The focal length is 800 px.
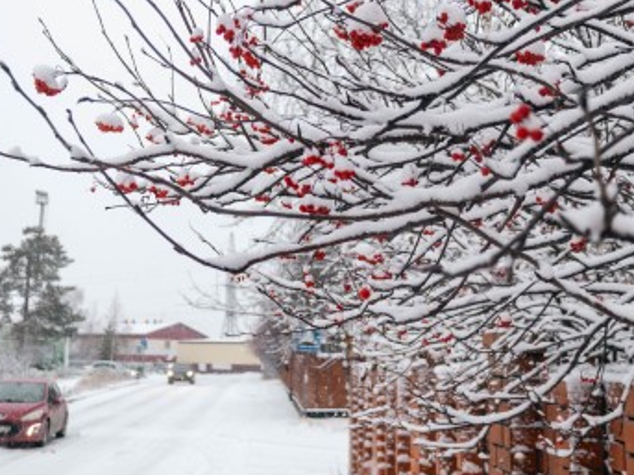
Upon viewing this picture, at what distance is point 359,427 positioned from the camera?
9.49 m

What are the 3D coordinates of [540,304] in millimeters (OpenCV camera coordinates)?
(902, 265, 3291)

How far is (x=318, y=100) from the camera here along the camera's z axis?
2418 mm

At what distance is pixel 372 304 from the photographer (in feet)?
10.0

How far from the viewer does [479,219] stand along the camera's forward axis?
8.33 ft

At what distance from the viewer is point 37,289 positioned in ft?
173

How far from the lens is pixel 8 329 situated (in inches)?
2026

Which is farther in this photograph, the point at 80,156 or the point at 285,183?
the point at 285,183

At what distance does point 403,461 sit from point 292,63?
4.43 meters

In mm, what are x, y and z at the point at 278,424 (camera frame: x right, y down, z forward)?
(-1074, 5102, 22500)

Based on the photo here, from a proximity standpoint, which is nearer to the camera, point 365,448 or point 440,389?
point 440,389

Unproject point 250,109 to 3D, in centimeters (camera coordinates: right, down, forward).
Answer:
(-17, -33, 203)

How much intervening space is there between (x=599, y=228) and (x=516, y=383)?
248cm

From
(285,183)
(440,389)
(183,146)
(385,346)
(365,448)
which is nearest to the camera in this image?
(183,146)

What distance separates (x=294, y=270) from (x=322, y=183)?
12.1 meters

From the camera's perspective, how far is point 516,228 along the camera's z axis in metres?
3.87

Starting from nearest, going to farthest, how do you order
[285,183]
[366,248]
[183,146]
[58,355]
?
[183,146] < [285,183] < [366,248] < [58,355]

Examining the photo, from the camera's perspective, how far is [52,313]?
52047mm

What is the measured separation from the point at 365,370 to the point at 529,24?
6875mm

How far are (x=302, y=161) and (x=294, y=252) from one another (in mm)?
651

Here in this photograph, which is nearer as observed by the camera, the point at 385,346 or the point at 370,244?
the point at 370,244

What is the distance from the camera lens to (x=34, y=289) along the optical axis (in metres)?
52.5

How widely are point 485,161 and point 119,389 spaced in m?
44.1
